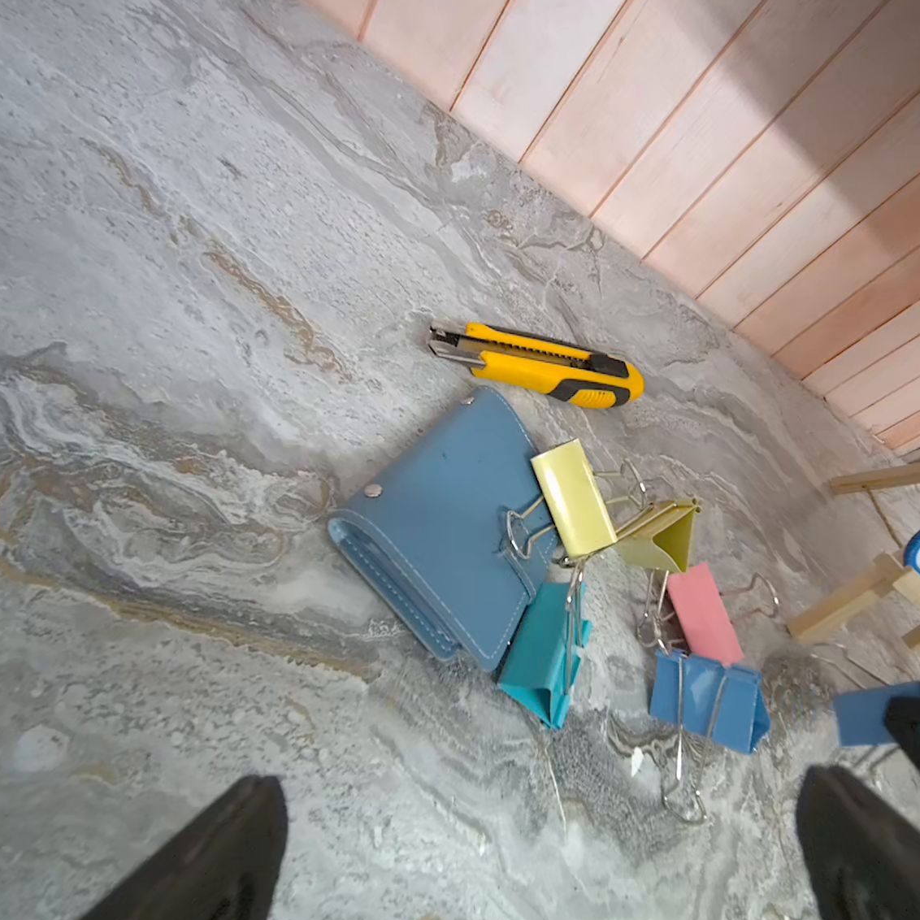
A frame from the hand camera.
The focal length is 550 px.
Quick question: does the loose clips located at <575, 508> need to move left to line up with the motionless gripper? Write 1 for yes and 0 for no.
1
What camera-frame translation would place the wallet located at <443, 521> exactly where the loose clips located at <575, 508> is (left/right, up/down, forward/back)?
Right 0.05 m, up 0.00 m, forward 0.04 m.
